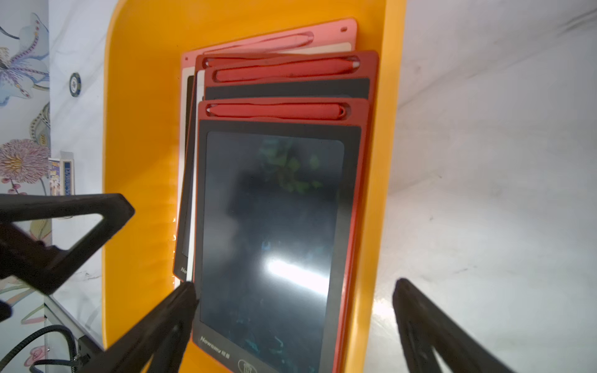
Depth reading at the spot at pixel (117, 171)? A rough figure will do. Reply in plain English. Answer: I'd say 187 mm.
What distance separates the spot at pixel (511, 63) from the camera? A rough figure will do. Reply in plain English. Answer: The depth is 122 mm.
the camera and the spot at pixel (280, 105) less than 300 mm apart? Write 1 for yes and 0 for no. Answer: 1
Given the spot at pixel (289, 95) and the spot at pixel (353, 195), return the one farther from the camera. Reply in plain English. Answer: The spot at pixel (289, 95), I'd say.
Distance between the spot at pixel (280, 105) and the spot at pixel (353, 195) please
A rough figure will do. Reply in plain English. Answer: About 73 mm.
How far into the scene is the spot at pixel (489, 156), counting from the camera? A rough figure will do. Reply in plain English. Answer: Approximately 128 mm.
